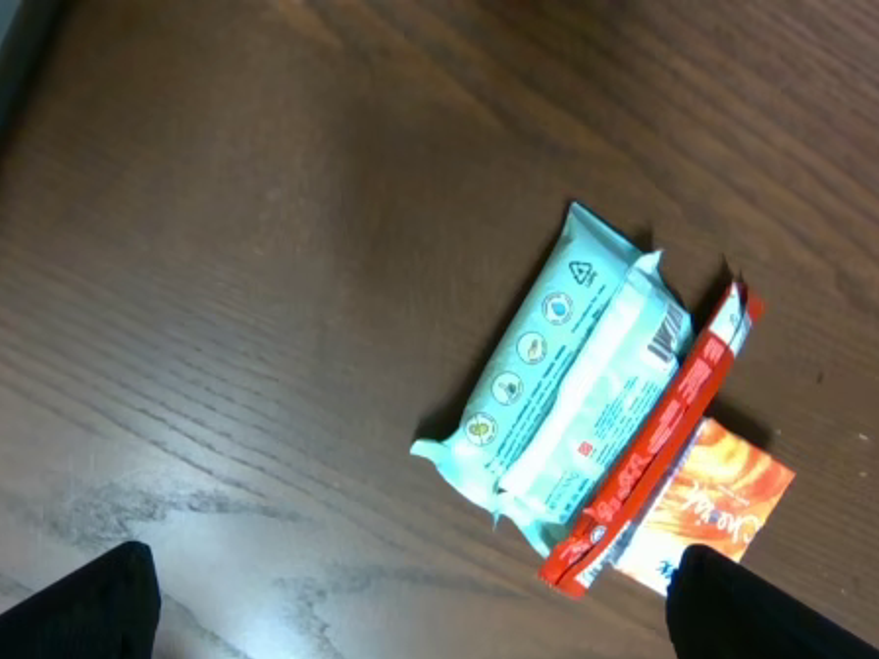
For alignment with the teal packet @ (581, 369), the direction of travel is right.
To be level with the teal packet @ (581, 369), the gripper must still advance 15.4 cm.
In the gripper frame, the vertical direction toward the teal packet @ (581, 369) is down.
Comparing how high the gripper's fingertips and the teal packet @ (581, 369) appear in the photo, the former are lower.
